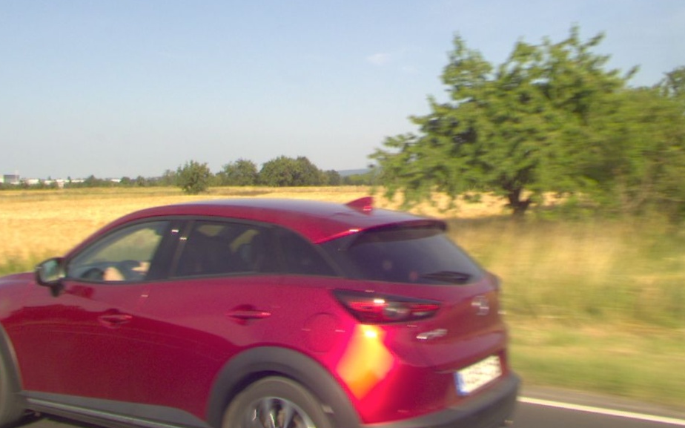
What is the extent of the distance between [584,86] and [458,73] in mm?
3292

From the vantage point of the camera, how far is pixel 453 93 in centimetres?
1893

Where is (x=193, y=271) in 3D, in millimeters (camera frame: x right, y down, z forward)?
(-920, 339, 4539)

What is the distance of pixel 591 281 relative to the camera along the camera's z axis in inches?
371

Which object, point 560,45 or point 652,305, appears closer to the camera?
point 652,305

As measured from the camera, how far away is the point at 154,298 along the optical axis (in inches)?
159

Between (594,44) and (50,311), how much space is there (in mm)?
16143

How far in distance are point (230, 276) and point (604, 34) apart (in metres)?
15.9

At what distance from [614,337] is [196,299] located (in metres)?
6.09

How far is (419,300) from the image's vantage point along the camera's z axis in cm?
325

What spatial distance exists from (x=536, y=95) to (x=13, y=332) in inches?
592

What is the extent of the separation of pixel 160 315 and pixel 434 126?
1664 centimetres

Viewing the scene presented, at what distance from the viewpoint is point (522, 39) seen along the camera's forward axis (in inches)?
780

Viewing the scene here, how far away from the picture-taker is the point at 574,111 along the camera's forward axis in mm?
18599

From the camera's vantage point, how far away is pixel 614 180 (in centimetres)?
1604

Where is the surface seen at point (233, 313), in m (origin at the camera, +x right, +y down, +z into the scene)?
(-0.55, 0.48, 3.69)

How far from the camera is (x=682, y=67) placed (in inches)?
1351

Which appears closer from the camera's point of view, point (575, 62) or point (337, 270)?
point (337, 270)

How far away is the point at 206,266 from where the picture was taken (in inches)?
185

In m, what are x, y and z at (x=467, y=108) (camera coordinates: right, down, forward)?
(3.24, -2.62, 18.69)

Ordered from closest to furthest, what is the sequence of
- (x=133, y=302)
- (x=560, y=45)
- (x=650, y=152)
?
(x=133, y=302) → (x=650, y=152) → (x=560, y=45)

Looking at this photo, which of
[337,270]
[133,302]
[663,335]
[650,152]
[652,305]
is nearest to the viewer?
[337,270]

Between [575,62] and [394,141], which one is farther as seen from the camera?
[394,141]
